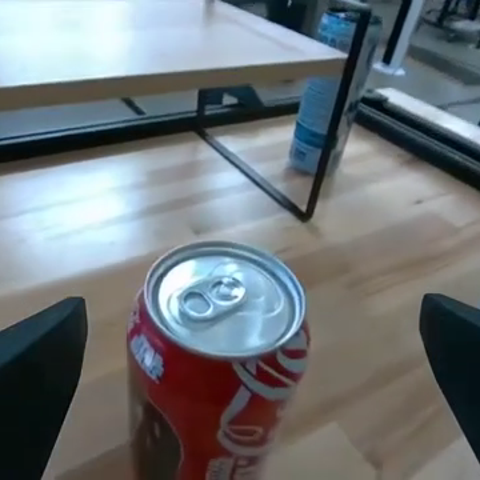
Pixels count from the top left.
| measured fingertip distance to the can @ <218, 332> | 3 cm. |
